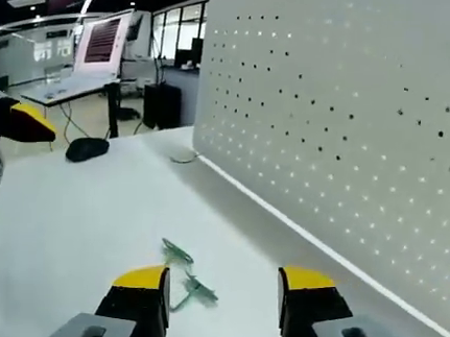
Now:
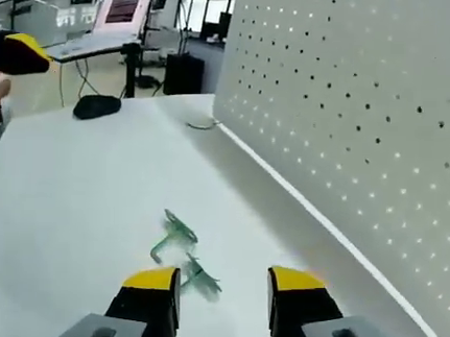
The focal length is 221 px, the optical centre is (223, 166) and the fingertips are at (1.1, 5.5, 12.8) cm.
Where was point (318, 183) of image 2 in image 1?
[292, 199]
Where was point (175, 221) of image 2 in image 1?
[173, 248]
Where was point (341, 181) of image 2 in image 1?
[312, 196]
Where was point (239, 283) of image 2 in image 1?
[235, 293]
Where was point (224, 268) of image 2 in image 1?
[219, 280]
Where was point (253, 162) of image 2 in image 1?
[234, 188]
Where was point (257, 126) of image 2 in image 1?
[234, 155]
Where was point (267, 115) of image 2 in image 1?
[242, 145]
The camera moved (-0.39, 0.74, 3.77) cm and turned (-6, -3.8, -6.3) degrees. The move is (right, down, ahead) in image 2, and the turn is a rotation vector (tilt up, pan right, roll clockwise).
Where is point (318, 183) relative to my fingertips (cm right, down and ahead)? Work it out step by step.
Match in image 1: (292, 199)
Lens distortion: too large to triangulate
Depth ≈ 25.4 cm
Right of the camera ≈ 11.7 cm
Down from the camera ≈ 2.0 cm
From the fingertips = (right, down, depth) − fingertips = (11.7, 2.0, 25.4) − (1.1, 5.5, 12.8) = (10.6, -3.5, 12.6) cm
Between the fingers? no
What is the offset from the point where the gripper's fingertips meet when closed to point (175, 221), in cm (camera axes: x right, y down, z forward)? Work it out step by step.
Match in image 1: (173, 248)
Lens distortion: small
Without the rotation = (173, 248) rotated by (6, 3.8, 6.3) degrees = (182, 217)
Disparity in x = 182 − 175 = 7 px, too small to triangulate
Depth ≈ 20.4 cm
Right of the camera ≈ -4.6 cm
Down from the camera ≈ 5.3 cm
From the fingertips = (right, down, depth) − fingertips = (-4.6, 5.3, 20.4) − (1.1, 5.5, 12.8) = (-5.7, -0.2, 7.6) cm
Between the fingers? no
